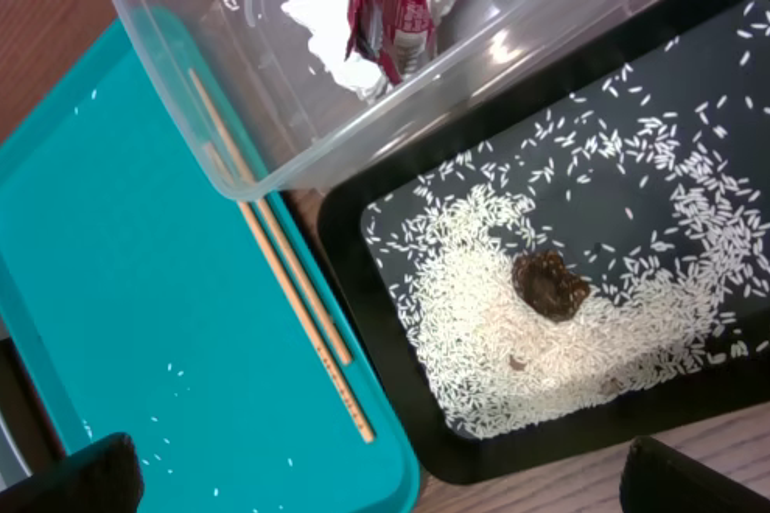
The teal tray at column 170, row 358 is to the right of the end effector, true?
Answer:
Nope.
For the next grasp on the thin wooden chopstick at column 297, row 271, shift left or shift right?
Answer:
Left.
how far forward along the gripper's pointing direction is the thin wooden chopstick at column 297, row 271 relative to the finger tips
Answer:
24.3 cm.
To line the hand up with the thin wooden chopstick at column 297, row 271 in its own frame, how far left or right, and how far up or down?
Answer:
Left: 5.7 cm, then down: 6.8 cm.
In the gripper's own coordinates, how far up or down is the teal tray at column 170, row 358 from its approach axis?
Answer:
Down: 15.4 cm.
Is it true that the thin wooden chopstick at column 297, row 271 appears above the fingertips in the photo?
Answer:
Yep.
